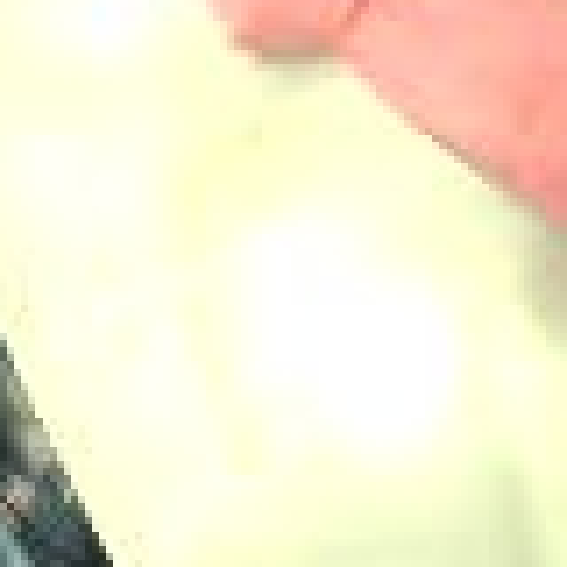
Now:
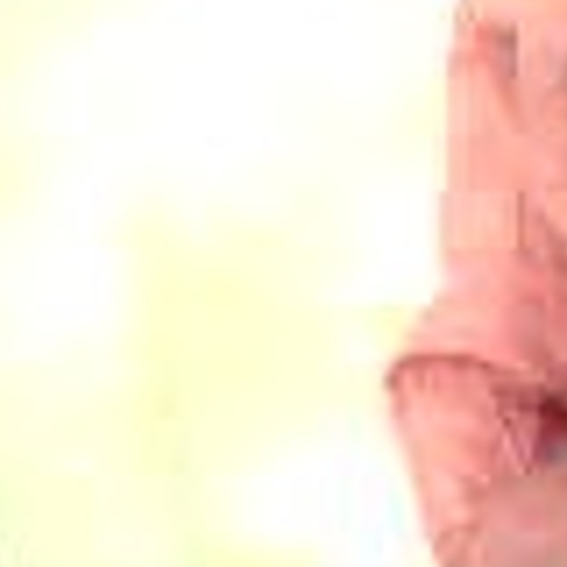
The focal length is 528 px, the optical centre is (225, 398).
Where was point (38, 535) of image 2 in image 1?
[34, 237]
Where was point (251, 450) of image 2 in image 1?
[192, 82]
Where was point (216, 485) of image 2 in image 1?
[168, 123]
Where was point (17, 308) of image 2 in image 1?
out of view
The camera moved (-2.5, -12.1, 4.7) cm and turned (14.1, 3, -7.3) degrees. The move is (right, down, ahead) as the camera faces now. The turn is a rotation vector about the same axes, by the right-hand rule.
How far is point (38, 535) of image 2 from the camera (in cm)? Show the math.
Same point in image 1: (34, 237)
Lens distortion: too large to triangulate
Depth by eye ≈ 29.6 cm
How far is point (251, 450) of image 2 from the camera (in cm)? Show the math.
Same point in image 1: (192, 82)
Lens distortion: too large to triangulate
Depth by eye ≈ 22.9 cm
